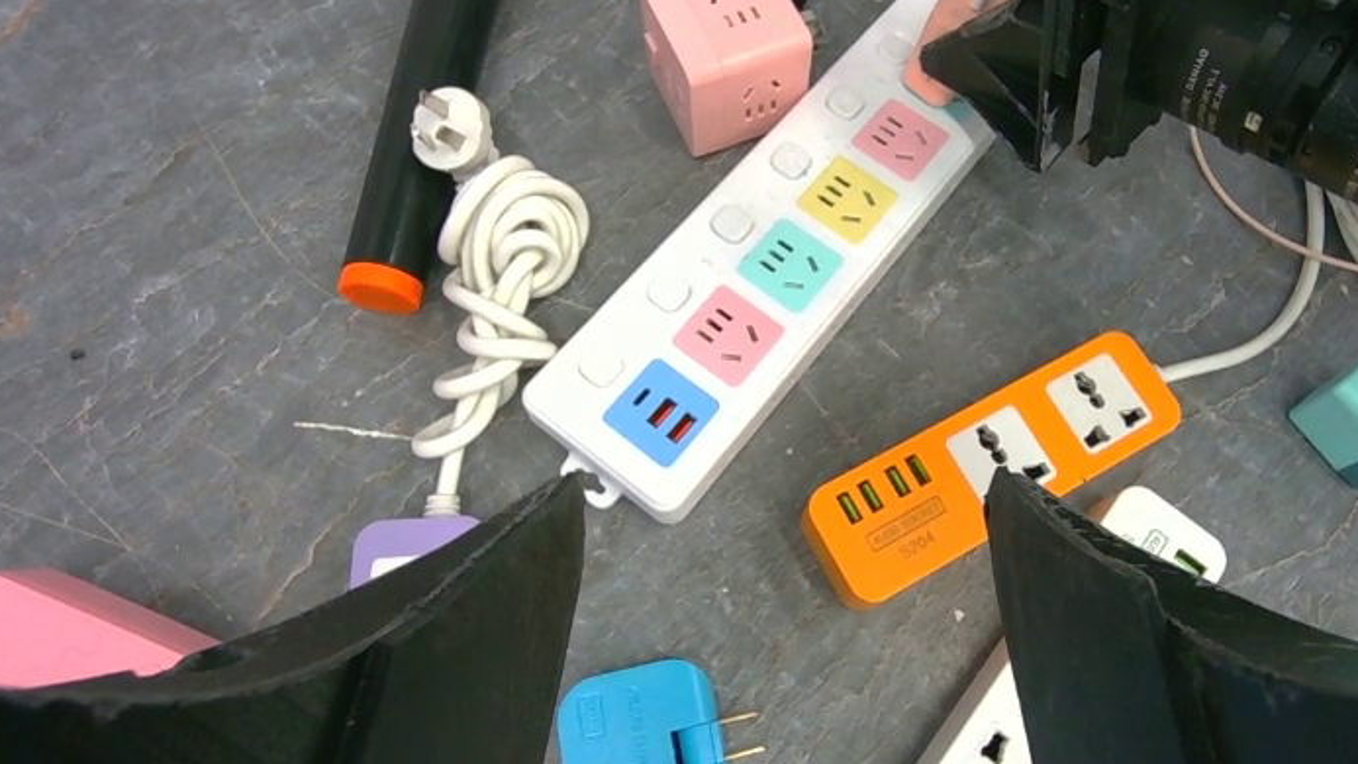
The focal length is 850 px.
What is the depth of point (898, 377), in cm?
37.8
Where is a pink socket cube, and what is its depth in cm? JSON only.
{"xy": [731, 46], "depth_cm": 36.2}
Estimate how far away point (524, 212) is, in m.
0.349
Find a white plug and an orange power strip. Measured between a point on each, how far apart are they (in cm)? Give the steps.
White plug: at (453, 147), depth ~ 35.0 cm
Orange power strip: at (892, 520), depth ~ 32.4 cm
Gap across the image ~ 23.3 cm
Depth gap = 35.0 - 32.4 = 2.6 cm
Distance = sqrt(gap across the image**2 + depth gap**2) = sqrt(23.3**2 + 2.6**2) = 23.4 cm
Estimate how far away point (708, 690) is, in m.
0.316
